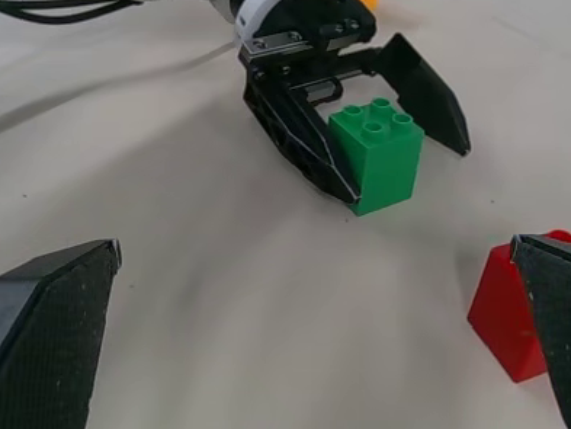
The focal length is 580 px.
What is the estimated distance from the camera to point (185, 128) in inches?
12.34

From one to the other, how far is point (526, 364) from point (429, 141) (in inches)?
5.73

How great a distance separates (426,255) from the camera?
244 mm

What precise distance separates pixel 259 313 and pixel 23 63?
0.838 feet

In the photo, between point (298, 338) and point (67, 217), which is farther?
point (67, 217)

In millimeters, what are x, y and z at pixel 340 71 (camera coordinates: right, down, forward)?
(30, -78, 313)

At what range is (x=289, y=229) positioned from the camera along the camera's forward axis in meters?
0.254

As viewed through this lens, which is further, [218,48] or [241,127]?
[218,48]

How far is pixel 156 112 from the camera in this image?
32.5 cm

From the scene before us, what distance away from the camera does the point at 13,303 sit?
2.80 inches

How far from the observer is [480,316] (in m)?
0.210

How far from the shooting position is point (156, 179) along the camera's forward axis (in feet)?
0.917

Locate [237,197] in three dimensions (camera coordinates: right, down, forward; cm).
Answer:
(-2.3, -0.9, 27.0)

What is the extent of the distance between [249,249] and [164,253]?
0.035 m

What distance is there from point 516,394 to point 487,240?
76mm

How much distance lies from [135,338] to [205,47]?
0.241m

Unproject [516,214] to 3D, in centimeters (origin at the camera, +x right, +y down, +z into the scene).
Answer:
(10.6, 0.0, 26.5)

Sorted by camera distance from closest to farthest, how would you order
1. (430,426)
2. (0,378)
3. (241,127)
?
(0,378) < (430,426) < (241,127)

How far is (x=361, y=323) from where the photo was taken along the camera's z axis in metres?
0.217

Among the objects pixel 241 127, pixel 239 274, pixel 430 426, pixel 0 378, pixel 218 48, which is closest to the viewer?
pixel 0 378

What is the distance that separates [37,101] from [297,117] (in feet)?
0.537

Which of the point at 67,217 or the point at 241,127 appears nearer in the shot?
the point at 67,217

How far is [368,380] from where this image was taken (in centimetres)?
19.8
